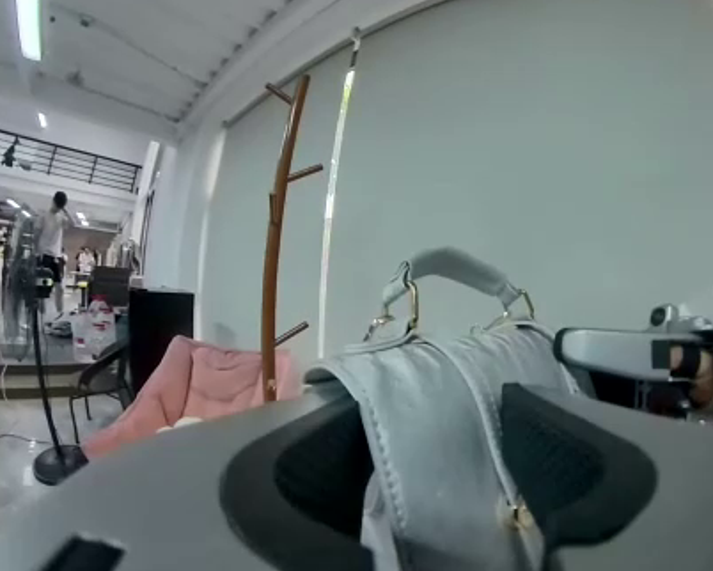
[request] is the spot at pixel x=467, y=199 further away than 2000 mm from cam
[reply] Nope
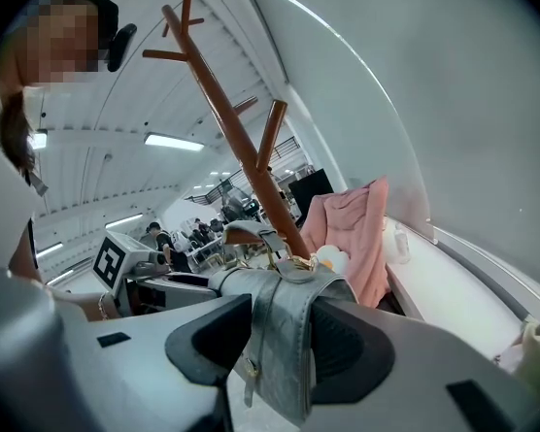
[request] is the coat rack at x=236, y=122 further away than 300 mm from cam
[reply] Nope
